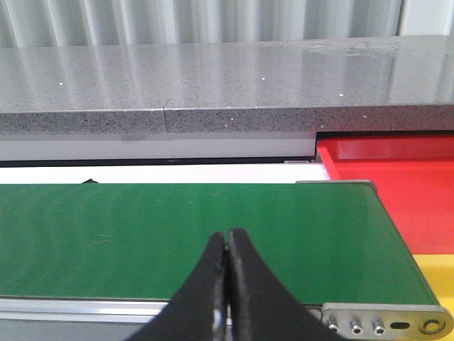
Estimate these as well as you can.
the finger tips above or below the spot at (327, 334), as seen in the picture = above
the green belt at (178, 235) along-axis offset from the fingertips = 15.3 cm
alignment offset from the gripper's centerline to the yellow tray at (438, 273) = 18.0 cm right; 12.5 cm down
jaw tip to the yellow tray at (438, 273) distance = 26.8 cm
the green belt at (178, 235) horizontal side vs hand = left
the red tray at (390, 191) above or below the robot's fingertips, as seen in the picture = above
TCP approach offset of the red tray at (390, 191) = 32.5 cm
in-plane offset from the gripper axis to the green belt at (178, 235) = 4.3 cm left; 8.9 cm down
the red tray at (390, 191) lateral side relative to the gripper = right
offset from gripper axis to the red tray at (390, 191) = 21.3 cm right; 12.8 cm down
